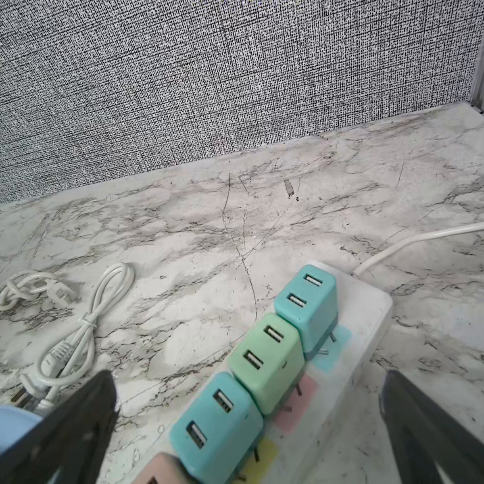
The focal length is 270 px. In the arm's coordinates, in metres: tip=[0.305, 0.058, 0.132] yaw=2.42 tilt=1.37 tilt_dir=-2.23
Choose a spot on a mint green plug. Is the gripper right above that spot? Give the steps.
Mint green plug: pixel (266, 360)
Where the gripper would land: (297, 468)
Offset right in the picture ≈ -0.006 m
Offset up in the picture ≈ 0.034 m
Picture right, in the arm's axes = (cos(yaw), sin(yaw)) = (cos(2.42), sin(2.42)) = (-0.751, 0.661)
Picture up, in the arm's axes = (-sin(yaw), cos(yaw)) = (-0.661, -0.751)
Move = offset right × picture right + offset up × picture up = -0.006 × (-0.751, 0.661) + 0.034 × (-0.661, -0.751) = (-0.018, -0.030) m
Goal = tip + move = (0.305, 0.058) + (-0.018, -0.030) = (0.287, 0.028) m
Length of the move = √((-0.018)² + (-0.030)²) = 0.035 m
Lined up (within 0.02 m)? 0.035 ≥ 0.02, so no
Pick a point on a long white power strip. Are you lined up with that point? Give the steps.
Long white power strip: pixel (303, 424)
Where the gripper would land: (297, 468)
Offset right in the picture ≈ 0.006 m
Offset up in the picture ≈ 0.019 m
Picture right, in the arm's axes = (cos(yaw), sin(yaw)) = (cos(2.42), sin(2.42)) = (-0.751, 0.661)
Picture up, in the arm's axes = (-sin(yaw), cos(yaw)) = (-0.661, -0.751)
Move = offset right × picture right + offset up × picture up = 0.006 × (-0.751, 0.661) + 0.019 × (-0.661, -0.751) = (-0.017, -0.010) m
Goal = tip + move = (0.305, 0.058) + (-0.017, -0.010) = (0.288, 0.048) m
Length of the move = √((-0.017)² + (-0.010)²) = 0.01972 m
Lined up (within 0.02 m)? 0.01972 < 0.02, so yes
